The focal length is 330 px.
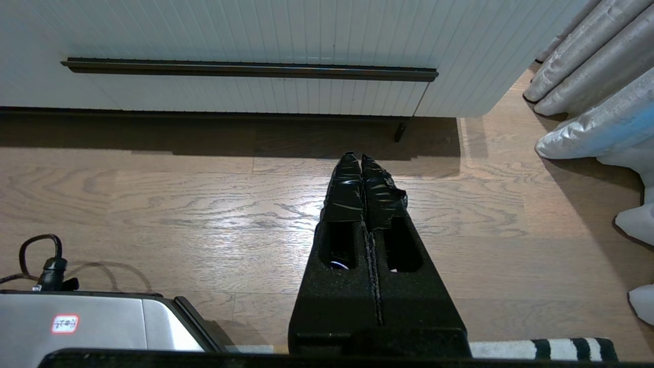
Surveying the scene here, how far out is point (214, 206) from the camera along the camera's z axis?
72.6cm

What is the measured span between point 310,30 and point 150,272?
1.864 feet

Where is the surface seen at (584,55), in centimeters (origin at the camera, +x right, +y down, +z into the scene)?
(52.3, -26.4, 65.9)

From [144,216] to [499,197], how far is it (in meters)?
0.79

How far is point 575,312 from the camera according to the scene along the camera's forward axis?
0.65 metres

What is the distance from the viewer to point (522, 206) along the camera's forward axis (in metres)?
0.73

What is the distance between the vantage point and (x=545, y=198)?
737mm

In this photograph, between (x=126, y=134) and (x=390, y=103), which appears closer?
(x=390, y=103)

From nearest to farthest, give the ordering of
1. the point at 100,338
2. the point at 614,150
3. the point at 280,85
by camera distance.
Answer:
the point at 100,338, the point at 280,85, the point at 614,150

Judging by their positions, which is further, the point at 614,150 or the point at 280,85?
the point at 614,150

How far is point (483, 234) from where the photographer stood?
707 mm

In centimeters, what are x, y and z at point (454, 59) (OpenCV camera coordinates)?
(19.9, -19.8, 51.1)

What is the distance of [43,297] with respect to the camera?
417mm

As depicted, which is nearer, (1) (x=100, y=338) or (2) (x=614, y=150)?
(1) (x=100, y=338)

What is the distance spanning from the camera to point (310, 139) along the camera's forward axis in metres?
0.79

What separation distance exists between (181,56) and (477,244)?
0.67 metres

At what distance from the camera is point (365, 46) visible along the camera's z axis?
0.49 meters

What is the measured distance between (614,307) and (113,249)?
3.415 feet

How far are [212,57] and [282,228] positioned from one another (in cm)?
36.3

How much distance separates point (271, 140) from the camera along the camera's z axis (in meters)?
0.78

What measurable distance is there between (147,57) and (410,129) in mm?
564

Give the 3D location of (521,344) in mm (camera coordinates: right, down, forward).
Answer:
(374, 307, 626)

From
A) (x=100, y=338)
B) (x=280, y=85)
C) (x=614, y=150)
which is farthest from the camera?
(x=614, y=150)
